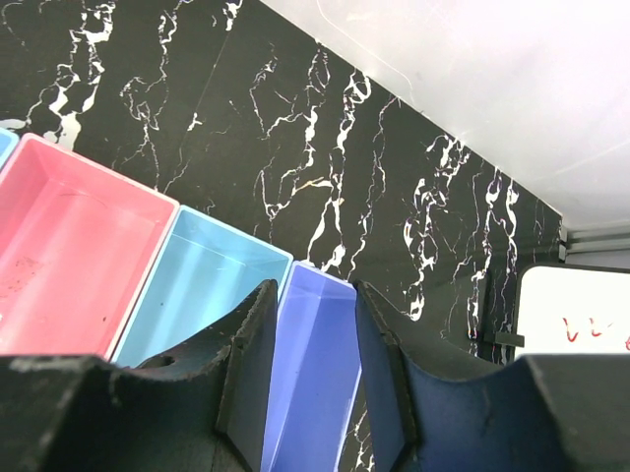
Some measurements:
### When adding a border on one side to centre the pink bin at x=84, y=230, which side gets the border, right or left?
Left.

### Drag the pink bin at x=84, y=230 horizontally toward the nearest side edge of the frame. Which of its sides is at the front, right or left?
Left.

